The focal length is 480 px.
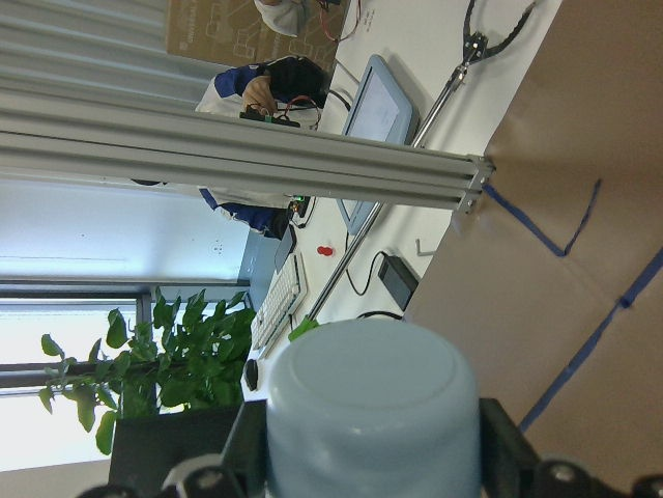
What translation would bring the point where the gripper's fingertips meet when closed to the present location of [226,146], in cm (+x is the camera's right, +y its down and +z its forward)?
(-10.9, -15.1, 27.8)

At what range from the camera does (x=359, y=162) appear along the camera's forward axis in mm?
496

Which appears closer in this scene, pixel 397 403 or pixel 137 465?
pixel 397 403

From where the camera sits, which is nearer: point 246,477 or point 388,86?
point 246,477

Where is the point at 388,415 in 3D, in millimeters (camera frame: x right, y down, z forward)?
(13, 38, 111)

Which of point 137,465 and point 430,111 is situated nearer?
point 430,111

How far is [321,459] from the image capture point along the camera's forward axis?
0.113 meters

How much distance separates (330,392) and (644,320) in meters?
0.386

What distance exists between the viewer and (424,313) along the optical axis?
0.676 m

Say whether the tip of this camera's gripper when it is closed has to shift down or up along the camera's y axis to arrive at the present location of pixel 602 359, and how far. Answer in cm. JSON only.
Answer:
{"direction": "down", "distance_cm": 4.2}

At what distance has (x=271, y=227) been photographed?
1704 millimetres

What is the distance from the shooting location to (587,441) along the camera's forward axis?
0.444 m

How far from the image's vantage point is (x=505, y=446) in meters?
0.125

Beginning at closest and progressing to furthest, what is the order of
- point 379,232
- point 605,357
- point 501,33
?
1. point 605,357
2. point 501,33
3. point 379,232

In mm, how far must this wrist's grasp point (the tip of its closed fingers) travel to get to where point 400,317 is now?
629

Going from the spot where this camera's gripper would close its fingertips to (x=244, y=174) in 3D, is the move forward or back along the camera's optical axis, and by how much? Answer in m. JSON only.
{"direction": "forward", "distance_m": 0.299}

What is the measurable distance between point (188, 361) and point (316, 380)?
3011mm

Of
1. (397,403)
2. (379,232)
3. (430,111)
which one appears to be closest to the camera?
(397,403)

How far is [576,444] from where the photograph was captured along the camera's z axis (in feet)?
1.492

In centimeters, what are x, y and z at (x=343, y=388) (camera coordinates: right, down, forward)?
(0.2, 3.5, 12.0)

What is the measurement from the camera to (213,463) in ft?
0.378

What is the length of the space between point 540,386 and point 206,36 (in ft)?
8.663

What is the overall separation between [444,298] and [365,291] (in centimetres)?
34.5

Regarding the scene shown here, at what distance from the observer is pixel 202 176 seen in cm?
44.7

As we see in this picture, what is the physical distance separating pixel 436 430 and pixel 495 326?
18.62 inches

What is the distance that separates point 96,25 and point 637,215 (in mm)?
3171

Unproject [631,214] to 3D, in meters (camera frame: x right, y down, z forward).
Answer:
(0.258, -0.030, 0.417)
